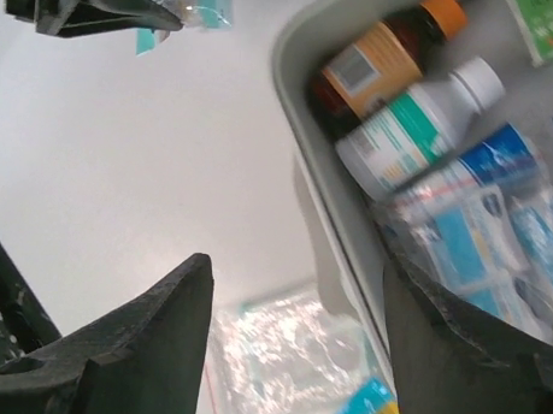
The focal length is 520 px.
What's the range from the camera to pixel (224, 223) (cm)?

39.6

How far away from the viewer does the white bottle at (413, 120) sit (cm)?

29.3

I need to know: is pixel (407, 71) over 61 cm from the camera? Return a boolean.

false

how far is it pixel (407, 71) to pixel (462, 126)
Use cm.

4.7

Compare pixel (23, 347) with the brown bottle at (384, 54): which one is closer to the camera?

brown bottle at (384, 54)

Depth reading at pixel (315, 140) (cm)?

30.0

Estimate the camera's range to pixel (462, 126). Use cm.

29.6

